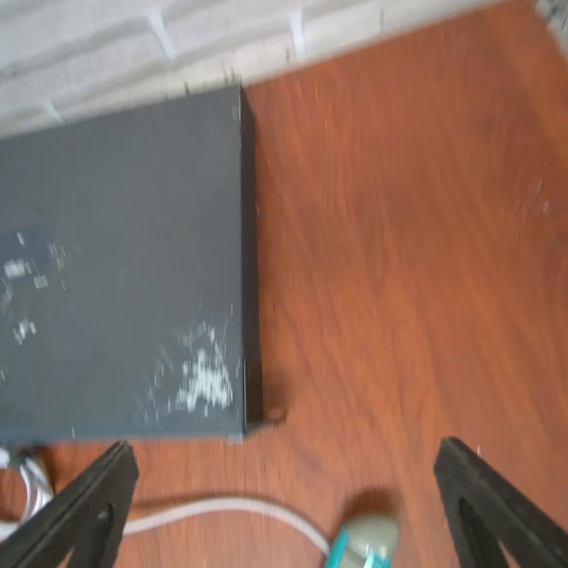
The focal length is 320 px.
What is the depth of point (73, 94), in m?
0.384
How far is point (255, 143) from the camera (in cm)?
33.0
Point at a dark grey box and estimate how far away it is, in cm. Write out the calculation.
Position in the image: (52, 265)
Edges: (47, 130), (56, 440)
Apparent size = sqrt((56 - 47)^2 + (440 - 130)^2) = 310 px
Actual size ≈ 28.1 cm
Distance = focal length * actual size / apparent size = 320 * 28.1 / 310 = 29.0 cm
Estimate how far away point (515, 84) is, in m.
0.292
